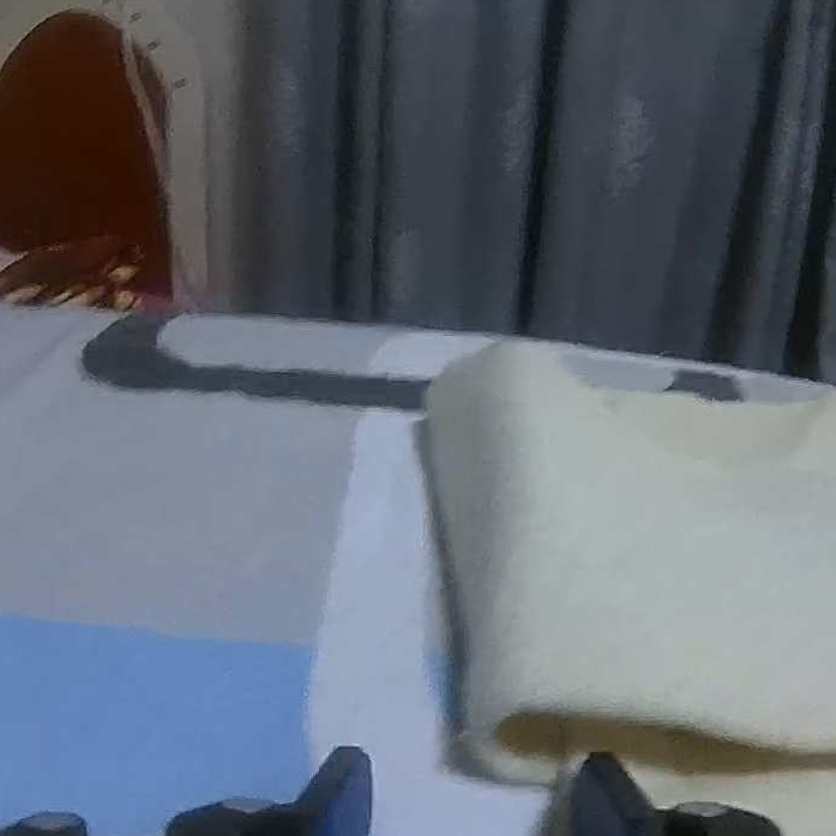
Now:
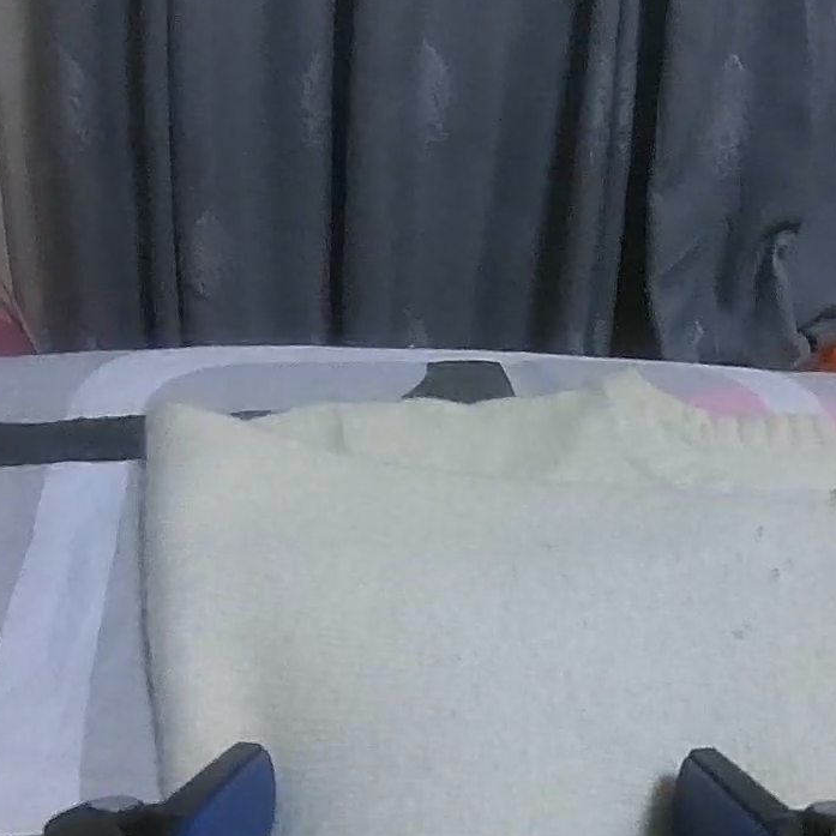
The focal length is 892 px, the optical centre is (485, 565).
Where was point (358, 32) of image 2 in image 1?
[562, 74]
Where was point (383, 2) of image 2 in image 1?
[587, 47]
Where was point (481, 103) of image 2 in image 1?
[673, 152]
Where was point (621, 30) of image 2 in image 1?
[808, 94]
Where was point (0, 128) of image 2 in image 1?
[209, 128]
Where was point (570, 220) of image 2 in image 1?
[749, 272]
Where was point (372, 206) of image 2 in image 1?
[565, 241]
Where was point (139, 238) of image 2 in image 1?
[339, 246]
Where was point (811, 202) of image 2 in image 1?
out of view
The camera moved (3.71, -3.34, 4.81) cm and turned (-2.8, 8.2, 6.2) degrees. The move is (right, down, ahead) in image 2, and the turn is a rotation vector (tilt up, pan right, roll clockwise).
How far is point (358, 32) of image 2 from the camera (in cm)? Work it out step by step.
In image 1: (562, 74)
Lens distortion: too large to triangulate
Depth by eye ≈ 90.4 cm
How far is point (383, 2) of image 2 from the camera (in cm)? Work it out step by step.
In image 1: (587, 47)
Lens distortion: too large to triangulate
Depth by eye ≈ 89.2 cm
